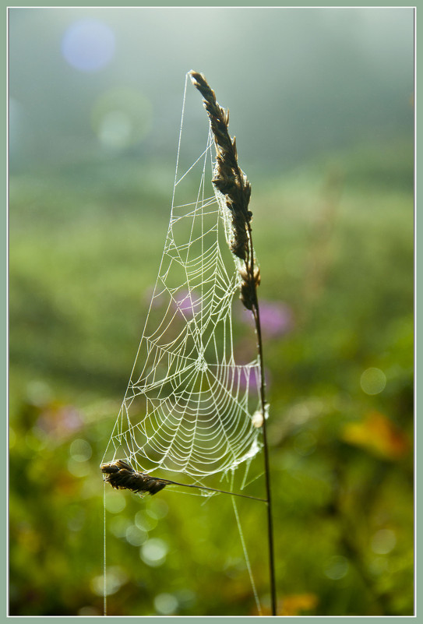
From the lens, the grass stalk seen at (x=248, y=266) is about 317 mm away.
